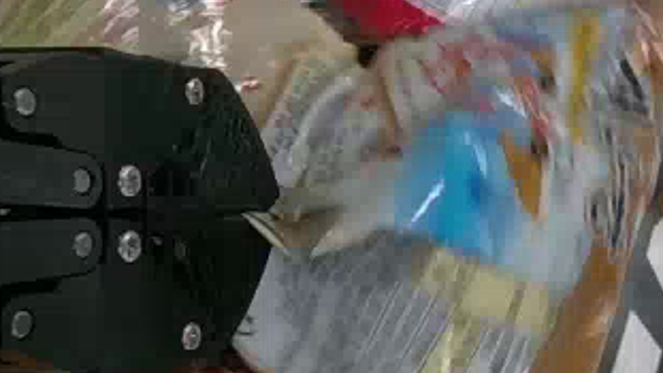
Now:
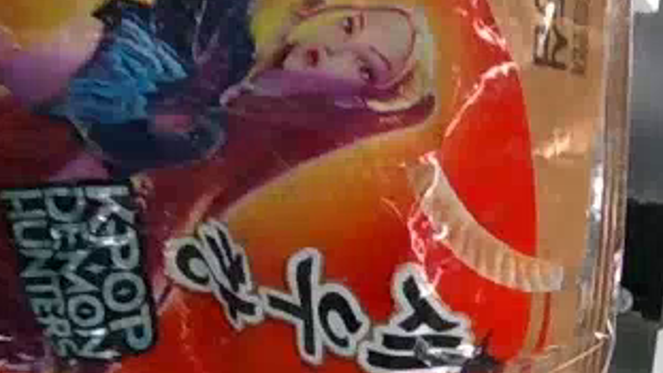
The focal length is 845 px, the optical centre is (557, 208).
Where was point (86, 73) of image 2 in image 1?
out of view
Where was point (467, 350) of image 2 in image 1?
out of view
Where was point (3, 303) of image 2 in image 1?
out of view
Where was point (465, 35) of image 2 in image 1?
out of view
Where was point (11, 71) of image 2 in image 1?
out of view
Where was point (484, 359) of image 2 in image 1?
out of view
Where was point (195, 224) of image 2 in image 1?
out of view
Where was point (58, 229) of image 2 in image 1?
out of view
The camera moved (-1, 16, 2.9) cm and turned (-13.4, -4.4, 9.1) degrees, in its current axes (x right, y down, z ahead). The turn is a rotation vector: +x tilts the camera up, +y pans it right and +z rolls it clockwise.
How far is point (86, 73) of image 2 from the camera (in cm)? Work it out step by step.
Match in image 1: out of view, so can't triangulate
Depth by eye ≈ 20.7 cm
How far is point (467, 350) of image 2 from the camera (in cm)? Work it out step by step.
Match in image 1: out of view, so can't triangulate
Depth by eye ≈ 21.4 cm
